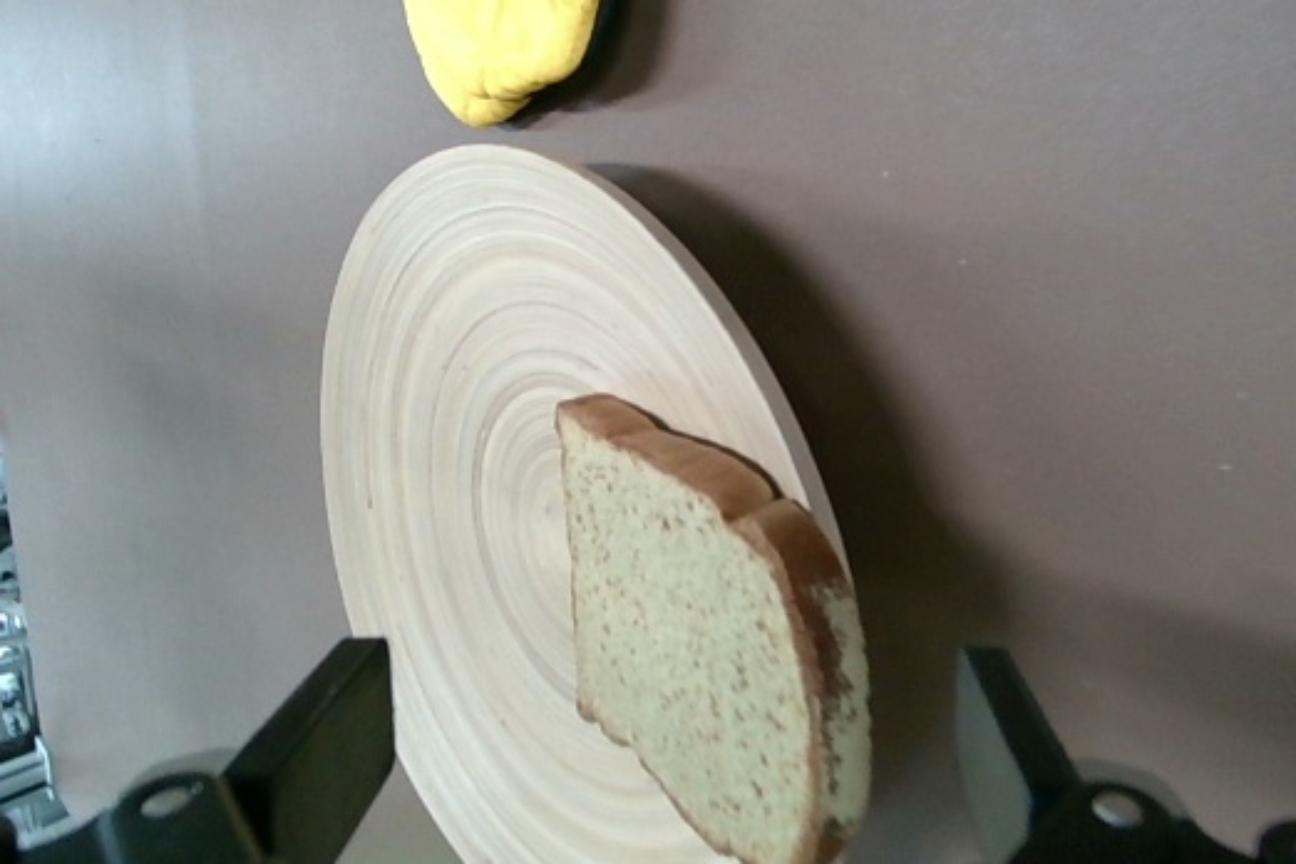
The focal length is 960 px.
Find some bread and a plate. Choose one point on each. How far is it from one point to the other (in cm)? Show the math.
Bread: at (721, 651), depth ≈ 24.5 cm
Plate: at (510, 286), depth ≈ 34.3 cm
Gap across the image ≈ 12.4 cm
Depth gap = 34.3 - 24.5 = 9.8 cm
Straight-line distance = sqrt(gap across the image^2 + depth gap^2) = sqrt(12.4^2 + 9.8^2) = 15.8 cm
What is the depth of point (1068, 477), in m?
0.24
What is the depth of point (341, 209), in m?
0.48
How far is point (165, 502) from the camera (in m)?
0.74
